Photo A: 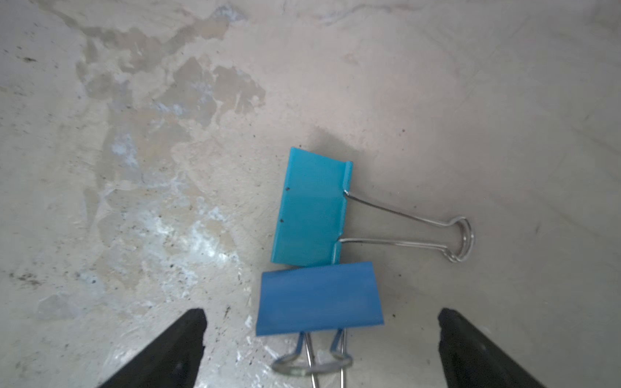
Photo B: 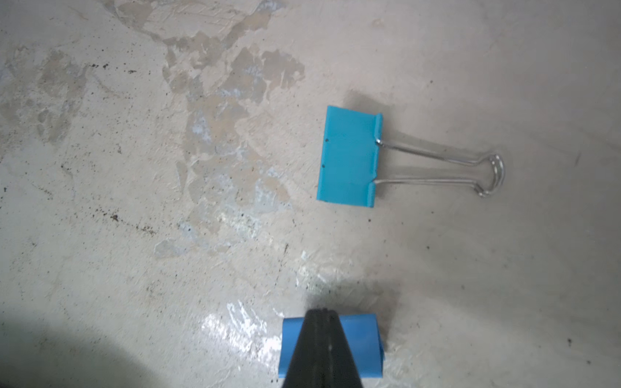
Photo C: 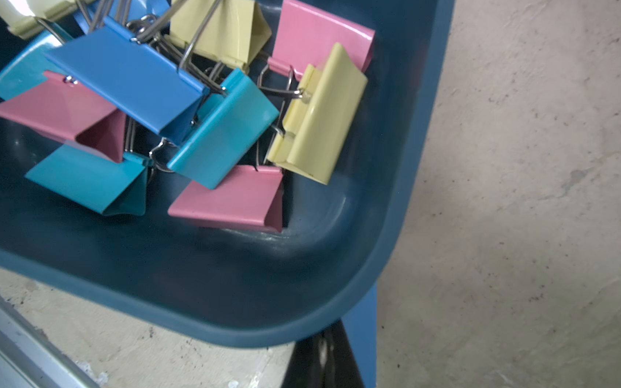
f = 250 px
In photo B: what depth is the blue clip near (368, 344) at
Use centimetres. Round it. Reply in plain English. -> From where the picture was taken, the blue clip near (368, 344) is about 12 centimeters away.
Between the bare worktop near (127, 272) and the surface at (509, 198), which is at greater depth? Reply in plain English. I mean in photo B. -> Of the bare worktop near (127, 272) and the surface at (509, 198), the more remote from the camera is the bare worktop near (127, 272).
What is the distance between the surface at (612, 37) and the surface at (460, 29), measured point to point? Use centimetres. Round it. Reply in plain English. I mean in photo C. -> Measured in 3D, the distance from the surface at (612, 37) to the surface at (460, 29) is 8 centimeters.
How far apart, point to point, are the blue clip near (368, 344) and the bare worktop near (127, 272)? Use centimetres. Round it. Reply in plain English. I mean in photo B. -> Between the blue clip near (368, 344) and the bare worktop near (127, 272), the distance is 19 centimeters.
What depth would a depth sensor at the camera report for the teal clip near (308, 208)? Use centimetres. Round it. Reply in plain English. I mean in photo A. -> Judging by eye, the teal clip near (308, 208) is 12 centimeters from the camera.
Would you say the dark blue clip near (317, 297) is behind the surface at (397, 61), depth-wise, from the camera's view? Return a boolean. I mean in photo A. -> false
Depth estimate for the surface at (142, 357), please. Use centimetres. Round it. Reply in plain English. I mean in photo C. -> The distance from the camera to the surface at (142, 357) is 15 centimeters.
